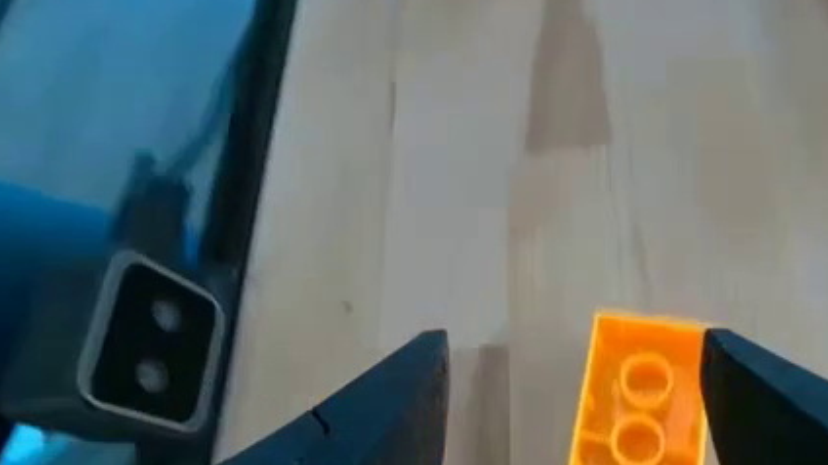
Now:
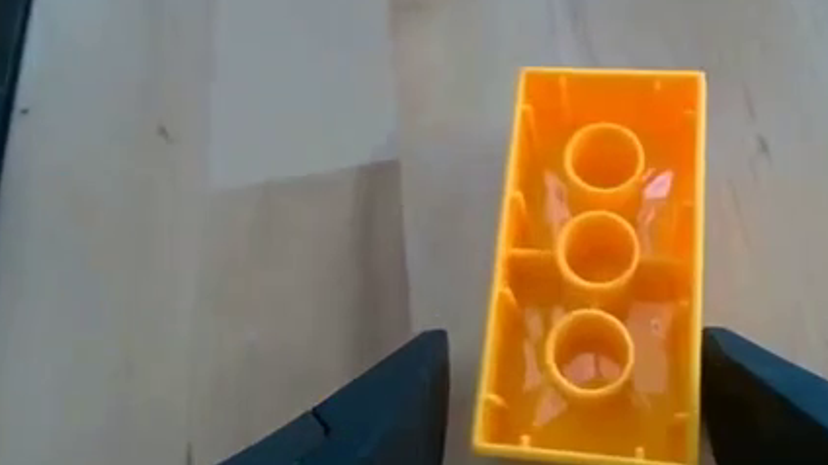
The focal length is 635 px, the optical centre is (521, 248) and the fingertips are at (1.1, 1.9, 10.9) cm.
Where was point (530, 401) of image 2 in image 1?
out of view
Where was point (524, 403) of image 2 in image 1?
out of view
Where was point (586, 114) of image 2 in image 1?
[636, 345]
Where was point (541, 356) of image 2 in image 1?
out of view
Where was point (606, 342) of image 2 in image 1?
out of view
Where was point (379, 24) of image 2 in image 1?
[499, 241]
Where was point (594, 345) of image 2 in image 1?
out of view
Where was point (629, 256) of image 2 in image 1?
[657, 449]
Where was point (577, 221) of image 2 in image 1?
[625, 421]
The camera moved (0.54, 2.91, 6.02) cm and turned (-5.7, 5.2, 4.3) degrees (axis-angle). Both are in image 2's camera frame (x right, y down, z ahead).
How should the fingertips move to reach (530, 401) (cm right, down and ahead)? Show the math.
In image 1: out of view, so can't triangulate
Estimated depth ≈ 9.7 cm
Right of the camera = (x - centre x) * depth / focal length = (530 - 521) * 9.7 / 635 = 0.1 cm
Down from the camera = (y - centre y) * depth / focal length = (401 - 248) * 9.7 / 635 = 2.3 cm
Offset = (right, down, depth) - fingertips = (0.1, 2.3, 9.7) - (1.1, 1.9, 10.9) = (-1.0, 0.4, -1.2) cm
Would the fingertips close on that exact spot? yes
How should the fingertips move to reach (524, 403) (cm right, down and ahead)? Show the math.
In image 1: out of view, so can't triangulate
Estimated depth ≈ 9.7 cm
Right of the camera = (x - centre x) * depth / focal length = (524 - 521) * 9.7 / 635 = 0.0 cm
Down from the camera = (y - centre y) * depth / focal length = (403 - 248) * 9.7 / 635 = 2.4 cm
Offset = (right, down, depth) - fingertips = (0.0, 2.4, 9.7) - (1.1, 1.9, 10.9) = (-1.1, 0.5, -1.2) cm
Would the fingertips close on that exact spot? yes
